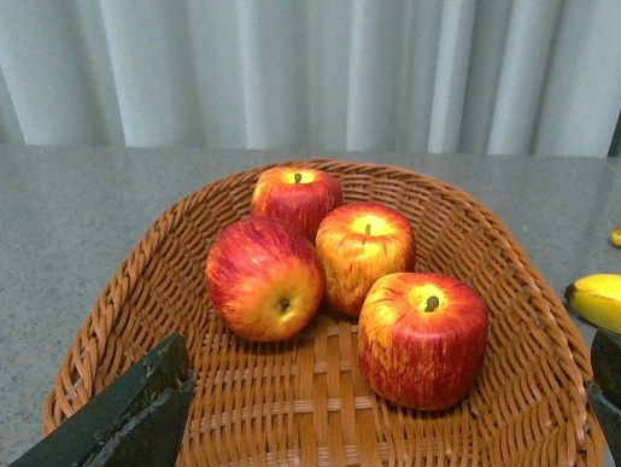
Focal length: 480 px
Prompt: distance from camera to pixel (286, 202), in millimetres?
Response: Around 340 millimetres

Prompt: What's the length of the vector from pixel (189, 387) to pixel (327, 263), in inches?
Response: Around 8.1 inches

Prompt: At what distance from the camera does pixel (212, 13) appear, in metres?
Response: Around 0.602 metres

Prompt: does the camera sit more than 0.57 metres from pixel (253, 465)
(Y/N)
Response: N

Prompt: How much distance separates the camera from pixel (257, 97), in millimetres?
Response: Around 624 millimetres

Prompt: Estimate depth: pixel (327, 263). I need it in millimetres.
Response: Around 302 millimetres

